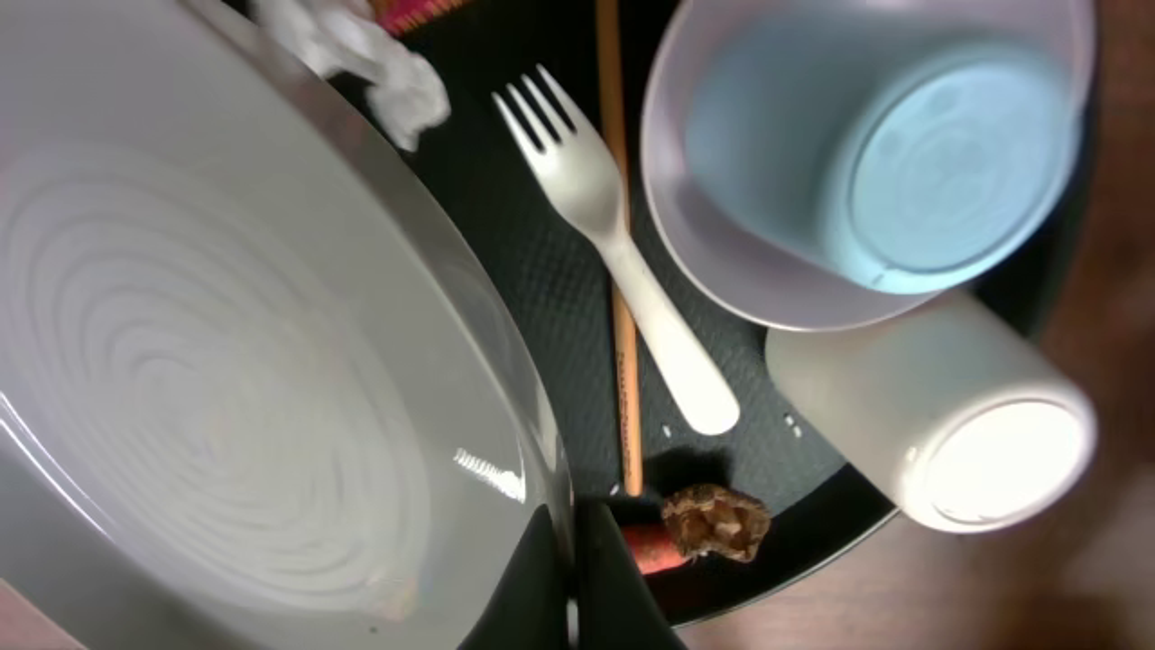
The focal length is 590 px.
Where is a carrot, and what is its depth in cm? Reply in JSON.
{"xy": [646, 538], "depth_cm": 26.0}
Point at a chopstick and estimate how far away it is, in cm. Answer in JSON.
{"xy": [603, 51], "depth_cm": 18.4}
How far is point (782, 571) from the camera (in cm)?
27.6
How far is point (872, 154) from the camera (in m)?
0.118
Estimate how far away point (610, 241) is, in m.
0.205
